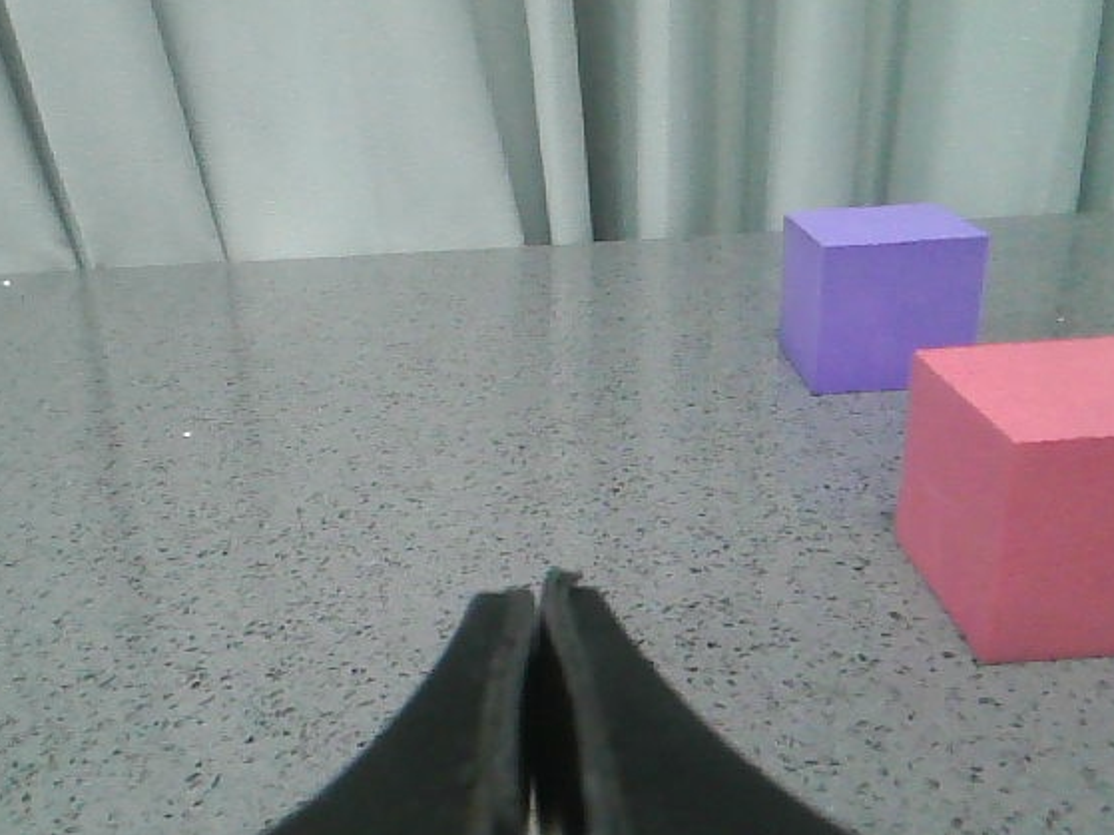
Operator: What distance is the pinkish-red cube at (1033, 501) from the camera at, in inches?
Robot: about 8.5 in
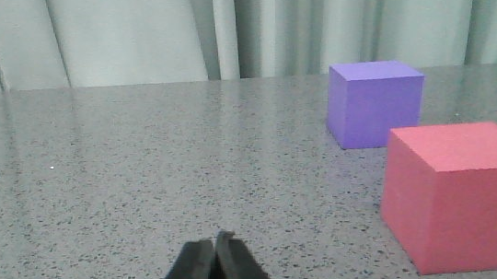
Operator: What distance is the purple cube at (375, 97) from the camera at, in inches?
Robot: about 14.3 in
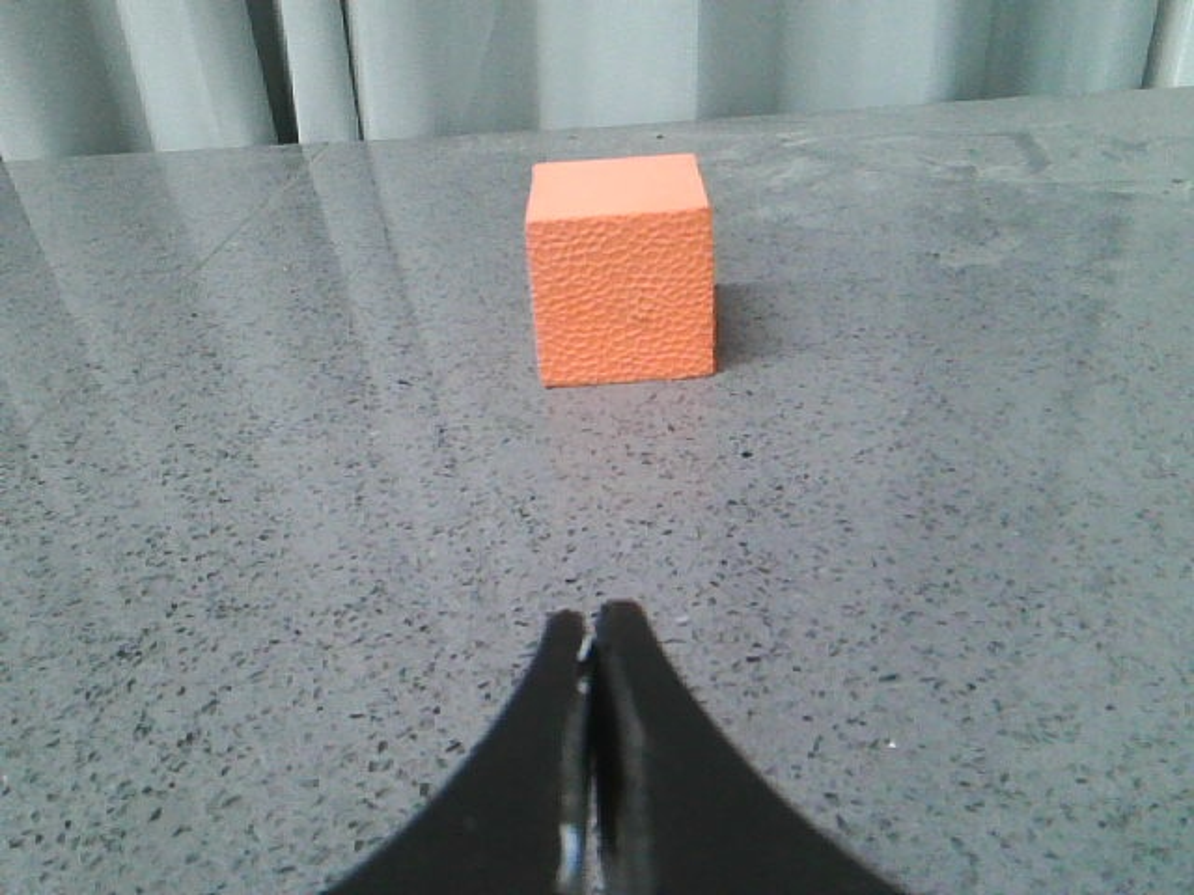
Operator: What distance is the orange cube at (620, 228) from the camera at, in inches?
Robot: about 11.3 in
